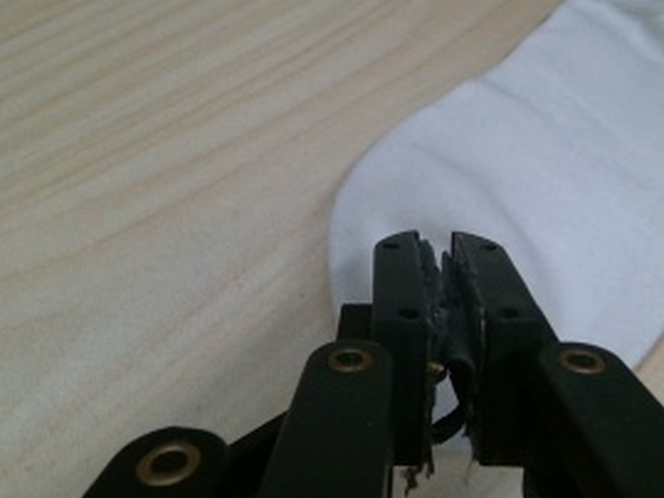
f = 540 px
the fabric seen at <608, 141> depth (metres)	0.149
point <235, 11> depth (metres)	0.165
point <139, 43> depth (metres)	0.157
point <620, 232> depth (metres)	0.136
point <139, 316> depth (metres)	0.123
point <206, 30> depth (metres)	0.160
